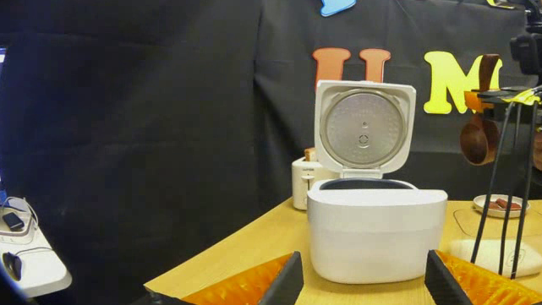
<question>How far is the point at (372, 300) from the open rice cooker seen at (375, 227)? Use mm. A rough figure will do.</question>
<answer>approximately 133mm</answer>
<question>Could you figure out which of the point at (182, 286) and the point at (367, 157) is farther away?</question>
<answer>the point at (367, 157)</answer>
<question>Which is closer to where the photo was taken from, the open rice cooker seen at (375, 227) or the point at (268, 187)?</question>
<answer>the open rice cooker seen at (375, 227)</answer>
